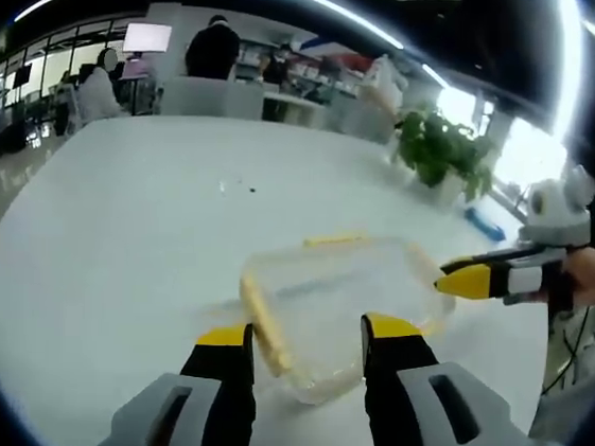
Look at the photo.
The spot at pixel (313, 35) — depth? 325 cm
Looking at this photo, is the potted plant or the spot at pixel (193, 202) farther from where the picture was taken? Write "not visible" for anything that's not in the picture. the potted plant
